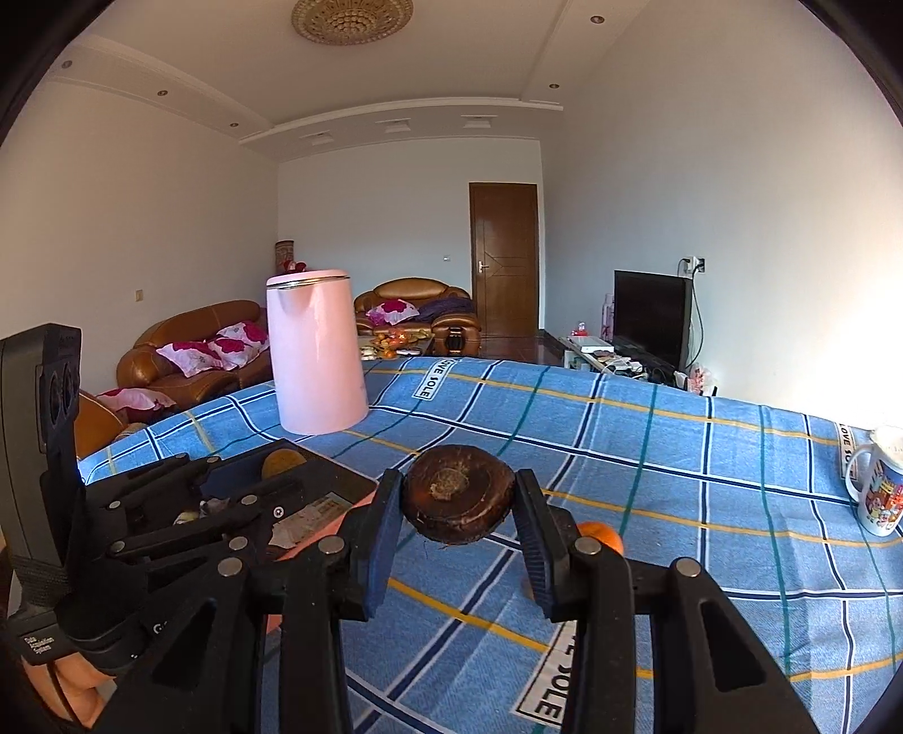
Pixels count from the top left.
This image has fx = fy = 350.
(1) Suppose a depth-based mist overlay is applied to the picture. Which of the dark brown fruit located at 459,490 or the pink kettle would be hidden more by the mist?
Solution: the pink kettle
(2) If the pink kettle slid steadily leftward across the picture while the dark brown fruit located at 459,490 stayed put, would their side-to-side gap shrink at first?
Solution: no
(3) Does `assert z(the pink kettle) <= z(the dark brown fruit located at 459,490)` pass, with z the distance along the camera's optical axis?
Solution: no
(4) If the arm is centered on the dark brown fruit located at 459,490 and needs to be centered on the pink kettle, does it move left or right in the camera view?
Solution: left
